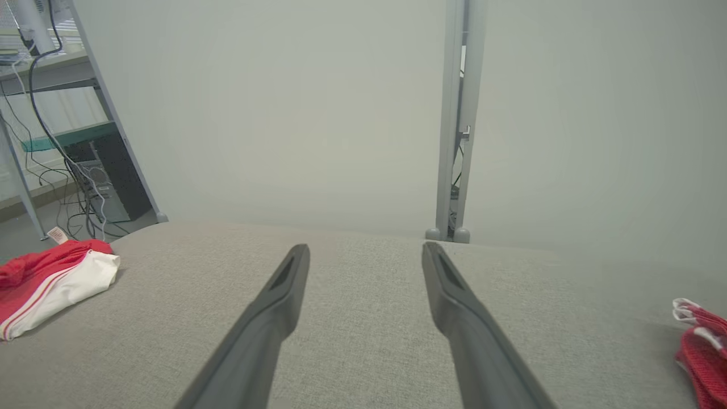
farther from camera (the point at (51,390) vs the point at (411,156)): point at (411,156)
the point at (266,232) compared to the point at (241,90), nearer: point at (266,232)
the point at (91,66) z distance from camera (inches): 33.9
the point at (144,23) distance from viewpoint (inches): 27.1
